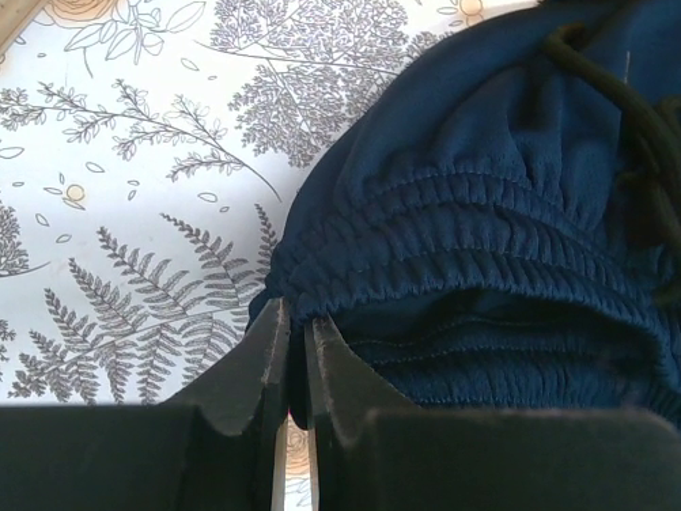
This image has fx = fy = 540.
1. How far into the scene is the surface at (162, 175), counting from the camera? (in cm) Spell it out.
twenty-four centimetres
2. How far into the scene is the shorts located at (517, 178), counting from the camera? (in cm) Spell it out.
eighteen centimetres
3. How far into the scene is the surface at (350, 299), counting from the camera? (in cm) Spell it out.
fourteen centimetres
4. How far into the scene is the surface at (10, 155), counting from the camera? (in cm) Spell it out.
twenty-two centimetres
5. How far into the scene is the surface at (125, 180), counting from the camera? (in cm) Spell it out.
twenty-three centimetres
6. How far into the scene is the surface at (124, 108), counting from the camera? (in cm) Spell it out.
twenty-three centimetres
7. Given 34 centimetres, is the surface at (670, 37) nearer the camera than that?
yes
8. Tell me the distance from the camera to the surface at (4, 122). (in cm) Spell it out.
twenty-two centimetres
